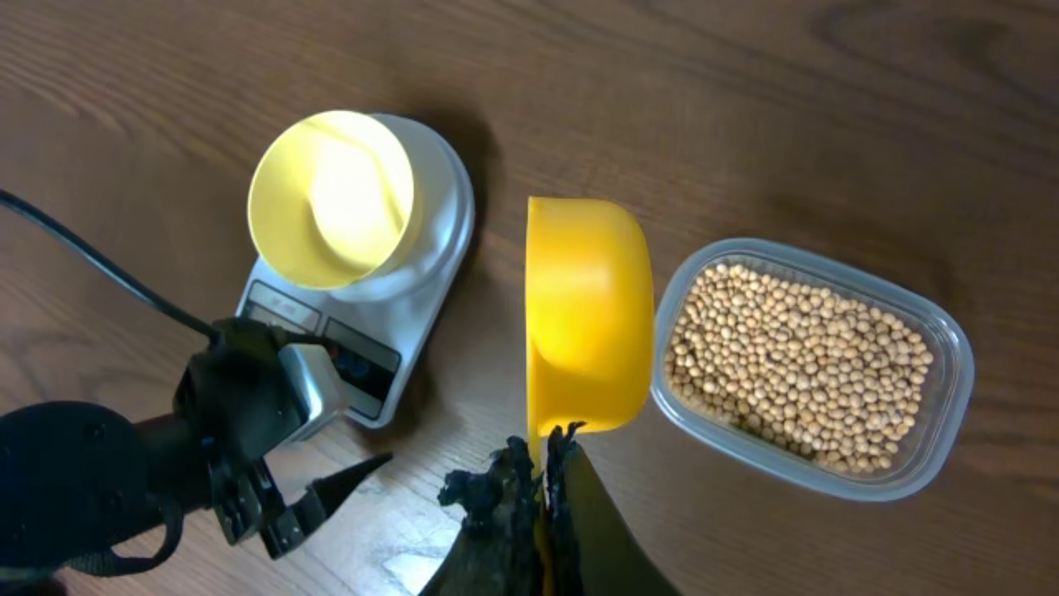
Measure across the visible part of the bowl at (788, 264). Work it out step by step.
Real span ≈ 12.2 cm
Edges: (769, 472), (847, 266)
Span in pixels = √((847 − 769)² + (472 − 266)²) = 220 px
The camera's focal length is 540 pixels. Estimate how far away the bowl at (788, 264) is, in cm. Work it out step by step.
Depth = focal length × real span ÷ span in pixels = 540 × 12.2 ÷ 220 = 29.9 cm
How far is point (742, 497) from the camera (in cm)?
35.5
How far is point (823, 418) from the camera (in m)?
0.30
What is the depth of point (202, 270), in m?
0.46
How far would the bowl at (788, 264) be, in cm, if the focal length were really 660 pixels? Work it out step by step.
Depth = focal length × real span ÷ span in pixels = 660 × 12.2 ÷ 220 = 36.6 cm
